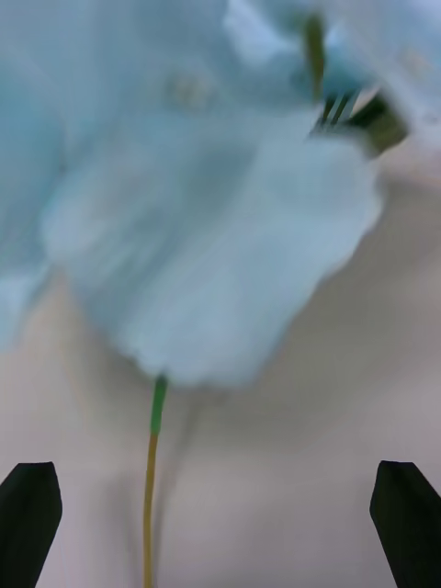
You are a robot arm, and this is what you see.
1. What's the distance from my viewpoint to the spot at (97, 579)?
Maybe 131 millimeters.
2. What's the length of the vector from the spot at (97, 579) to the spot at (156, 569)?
My estimate is 22 millimeters.
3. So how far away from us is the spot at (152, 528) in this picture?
Close to 134 millimeters.
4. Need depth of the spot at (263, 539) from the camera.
That's 134 millimeters.
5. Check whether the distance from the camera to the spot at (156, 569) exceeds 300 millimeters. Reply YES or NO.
NO.
